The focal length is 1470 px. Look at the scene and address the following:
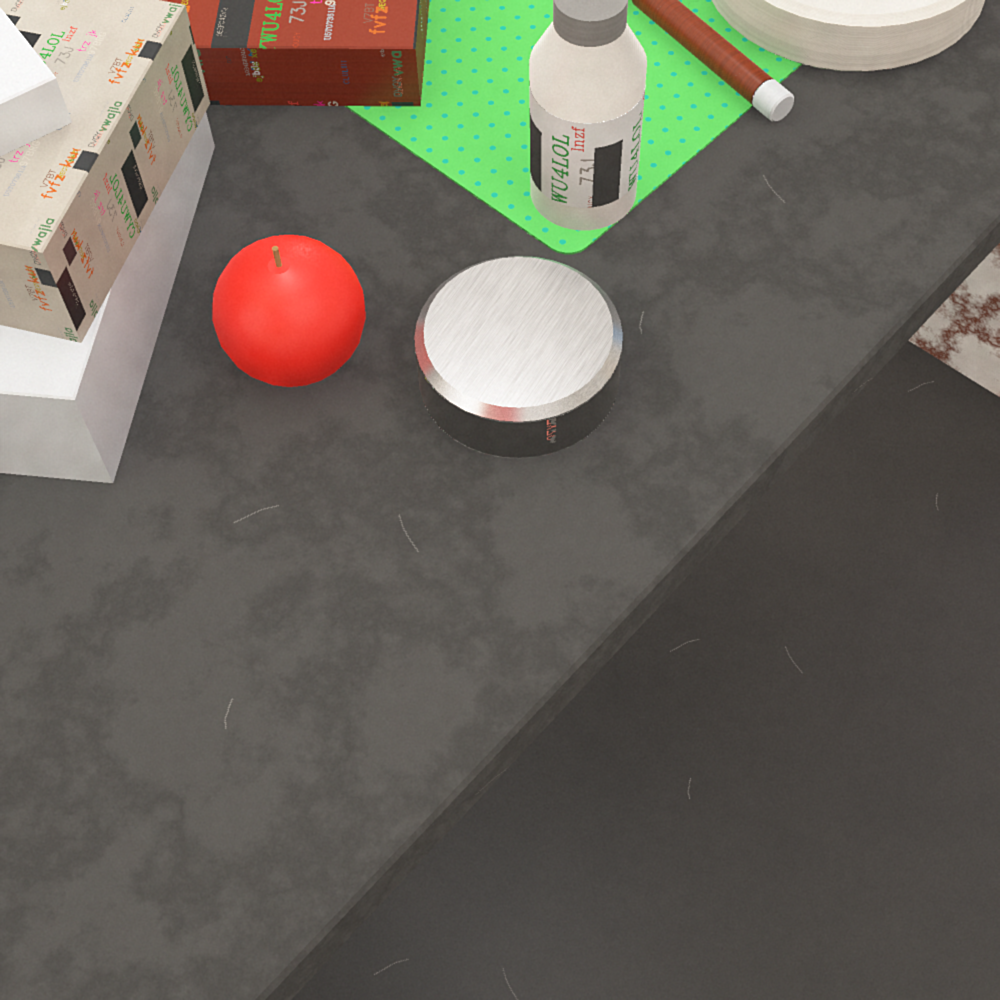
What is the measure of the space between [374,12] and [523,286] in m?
0.178

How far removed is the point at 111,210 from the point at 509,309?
0.529 ft

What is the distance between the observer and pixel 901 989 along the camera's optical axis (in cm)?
120.7

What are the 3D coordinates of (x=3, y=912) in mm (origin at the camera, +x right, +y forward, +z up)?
(-173, 512, -144)

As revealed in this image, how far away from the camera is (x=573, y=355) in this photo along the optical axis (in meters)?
0.590

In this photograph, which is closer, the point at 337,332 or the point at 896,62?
the point at 337,332

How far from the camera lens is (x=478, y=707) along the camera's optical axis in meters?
0.549

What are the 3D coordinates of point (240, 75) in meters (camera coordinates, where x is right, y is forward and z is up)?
(-0.123, 0.697, 0.201)

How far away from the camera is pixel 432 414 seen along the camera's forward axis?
1.998ft

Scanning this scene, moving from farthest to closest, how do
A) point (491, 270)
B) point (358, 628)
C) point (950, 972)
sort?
point (950, 972)
point (491, 270)
point (358, 628)

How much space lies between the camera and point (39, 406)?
0.560 metres

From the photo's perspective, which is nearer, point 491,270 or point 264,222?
point 491,270

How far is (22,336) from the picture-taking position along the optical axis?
568 millimetres

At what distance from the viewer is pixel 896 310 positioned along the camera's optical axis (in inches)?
25.29

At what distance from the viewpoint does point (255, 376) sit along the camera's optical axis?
23.86 inches

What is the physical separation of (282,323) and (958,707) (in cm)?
94.1

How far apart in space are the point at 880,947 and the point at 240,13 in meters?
0.916
